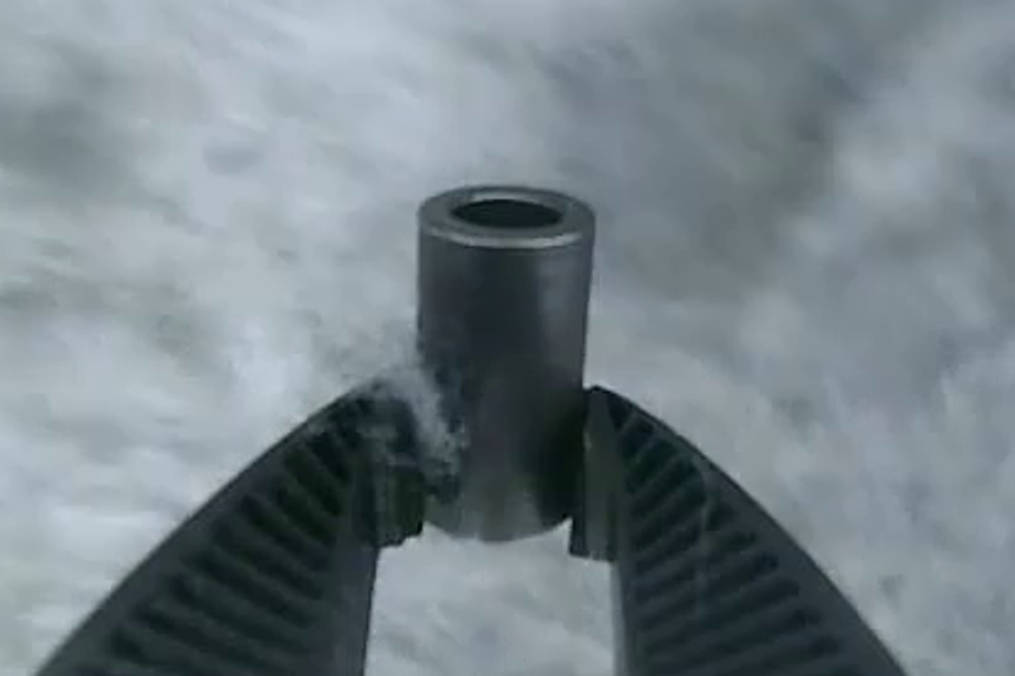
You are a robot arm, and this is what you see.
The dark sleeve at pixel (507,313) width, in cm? 1.7 centimeters
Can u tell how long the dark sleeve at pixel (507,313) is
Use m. 0.038 meters
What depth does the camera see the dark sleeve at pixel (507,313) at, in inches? 4.3 inches
